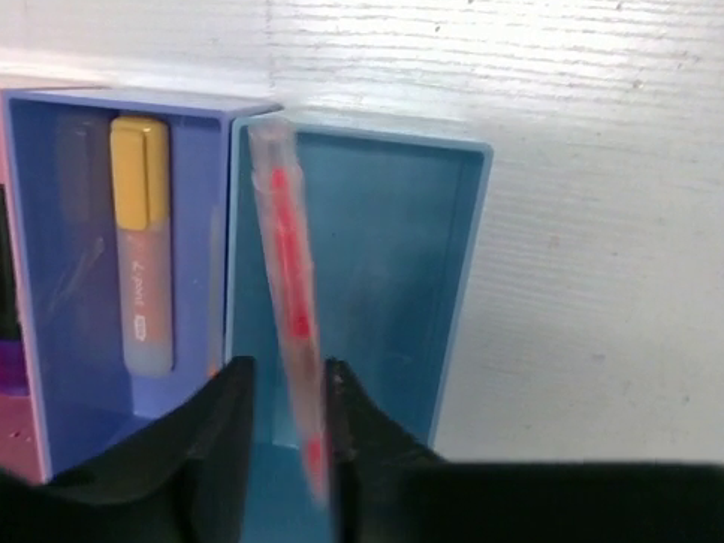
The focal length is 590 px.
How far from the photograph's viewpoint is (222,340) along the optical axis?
7.67 inches

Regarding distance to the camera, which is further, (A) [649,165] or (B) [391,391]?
(B) [391,391]

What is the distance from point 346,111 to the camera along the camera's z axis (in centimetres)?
23.6

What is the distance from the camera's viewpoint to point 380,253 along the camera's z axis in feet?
0.819

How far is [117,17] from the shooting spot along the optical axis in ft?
0.770

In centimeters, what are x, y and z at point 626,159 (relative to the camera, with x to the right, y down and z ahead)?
(9.8, -4.2, 23.1)

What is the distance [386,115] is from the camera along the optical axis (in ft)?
0.771

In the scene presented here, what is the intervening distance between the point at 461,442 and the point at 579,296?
85 mm

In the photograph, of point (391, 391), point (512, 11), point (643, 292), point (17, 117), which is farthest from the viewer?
point (391, 391)

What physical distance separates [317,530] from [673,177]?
19.5 cm

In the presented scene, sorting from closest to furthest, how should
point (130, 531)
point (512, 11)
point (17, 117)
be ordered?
1. point (130, 531)
2. point (17, 117)
3. point (512, 11)

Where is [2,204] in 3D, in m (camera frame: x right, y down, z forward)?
(-0.162, -0.031, 0.251)

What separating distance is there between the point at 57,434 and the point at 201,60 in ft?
0.534

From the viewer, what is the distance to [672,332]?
0.816 ft

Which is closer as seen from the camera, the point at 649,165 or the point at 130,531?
the point at 130,531

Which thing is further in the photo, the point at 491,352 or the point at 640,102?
the point at 491,352

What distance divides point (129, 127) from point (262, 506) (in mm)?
167

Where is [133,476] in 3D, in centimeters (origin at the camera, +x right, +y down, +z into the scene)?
(-2.9, 2.6, 7.1)

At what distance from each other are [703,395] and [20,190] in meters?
0.277

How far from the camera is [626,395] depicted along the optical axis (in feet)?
0.850

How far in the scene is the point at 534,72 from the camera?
0.225 metres

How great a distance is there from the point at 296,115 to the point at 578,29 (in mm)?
105

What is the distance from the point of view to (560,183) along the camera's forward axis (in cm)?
23.6
